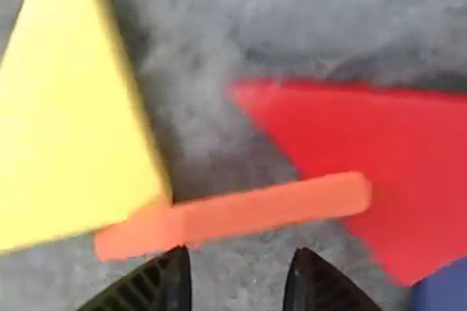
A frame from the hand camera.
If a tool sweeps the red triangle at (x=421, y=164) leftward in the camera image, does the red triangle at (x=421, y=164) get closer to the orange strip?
yes
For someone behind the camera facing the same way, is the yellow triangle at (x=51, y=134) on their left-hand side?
yes
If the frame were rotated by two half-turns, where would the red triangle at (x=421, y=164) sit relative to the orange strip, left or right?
right
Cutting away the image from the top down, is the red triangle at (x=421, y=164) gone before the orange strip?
yes
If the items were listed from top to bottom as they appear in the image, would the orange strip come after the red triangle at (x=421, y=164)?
yes
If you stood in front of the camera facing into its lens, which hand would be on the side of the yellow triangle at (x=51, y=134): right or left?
right
